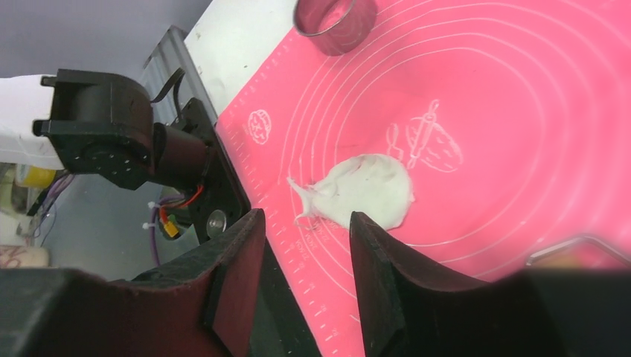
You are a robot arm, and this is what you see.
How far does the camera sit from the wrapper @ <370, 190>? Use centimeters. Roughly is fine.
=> From where the picture was taken, the wrapper @ <370, 190> is about 24 cm away.
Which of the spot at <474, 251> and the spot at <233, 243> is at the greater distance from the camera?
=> Of the spot at <474, 251> and the spot at <233, 243>, the more remote from the camera is the spot at <474, 251>.
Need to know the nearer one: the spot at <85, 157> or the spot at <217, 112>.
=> Of the spot at <85, 157> and the spot at <217, 112>, the camera is closer to the spot at <85, 157>.
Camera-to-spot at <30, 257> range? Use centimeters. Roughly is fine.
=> The image puts the spot at <30, 257> at a depth of 57 cm.
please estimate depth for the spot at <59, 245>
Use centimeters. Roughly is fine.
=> The z-distance from the camera to the spot at <59, 245> is 59 cm.
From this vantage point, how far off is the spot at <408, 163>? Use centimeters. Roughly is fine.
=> From the viewpoint of this photo, the spot at <408, 163> is 23 cm away.
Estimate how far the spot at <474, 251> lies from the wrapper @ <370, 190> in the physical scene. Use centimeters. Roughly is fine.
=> The distance of the wrapper @ <370, 190> from the spot at <474, 251> is about 8 cm.
